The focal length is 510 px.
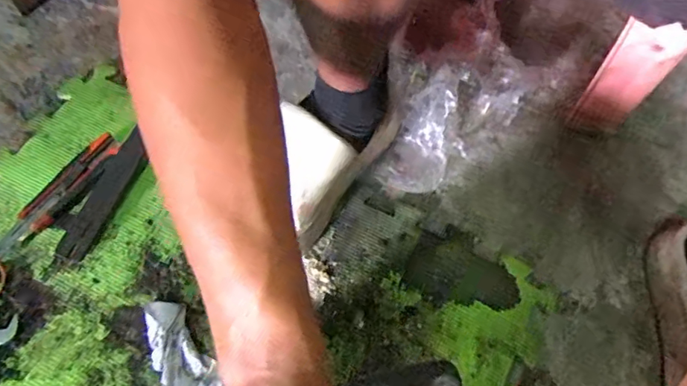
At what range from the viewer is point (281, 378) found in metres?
0.257

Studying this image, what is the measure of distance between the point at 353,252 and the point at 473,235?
132mm

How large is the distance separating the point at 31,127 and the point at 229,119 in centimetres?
41.8

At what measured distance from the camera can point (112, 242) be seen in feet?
1.650

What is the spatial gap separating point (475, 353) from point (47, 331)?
0.405m

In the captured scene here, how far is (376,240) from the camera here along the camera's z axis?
1.760 ft

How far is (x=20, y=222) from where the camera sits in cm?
49.9

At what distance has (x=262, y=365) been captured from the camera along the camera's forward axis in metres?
0.260

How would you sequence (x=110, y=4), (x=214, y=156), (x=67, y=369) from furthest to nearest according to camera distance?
1. (x=110, y=4)
2. (x=67, y=369)
3. (x=214, y=156)

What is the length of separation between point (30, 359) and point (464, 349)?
1.326 ft

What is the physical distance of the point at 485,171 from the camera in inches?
23.68

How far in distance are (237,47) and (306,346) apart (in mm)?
162

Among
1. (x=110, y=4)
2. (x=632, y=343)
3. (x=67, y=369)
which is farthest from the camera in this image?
(x=110, y=4)

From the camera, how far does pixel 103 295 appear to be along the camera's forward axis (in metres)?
0.482

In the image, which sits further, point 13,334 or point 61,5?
point 61,5

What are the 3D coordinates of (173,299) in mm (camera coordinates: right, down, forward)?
(-164, 103, 484)

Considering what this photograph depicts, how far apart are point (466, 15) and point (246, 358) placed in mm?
559

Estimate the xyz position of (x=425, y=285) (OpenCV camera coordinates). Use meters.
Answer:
(0.080, 0.092, 0.516)

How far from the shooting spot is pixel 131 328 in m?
0.473

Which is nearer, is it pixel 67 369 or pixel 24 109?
pixel 67 369

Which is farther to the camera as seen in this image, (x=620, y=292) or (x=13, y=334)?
(x=620, y=292)

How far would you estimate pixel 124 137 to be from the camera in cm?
54.6

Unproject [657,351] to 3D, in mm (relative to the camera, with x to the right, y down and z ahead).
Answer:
(310, 157, 529)
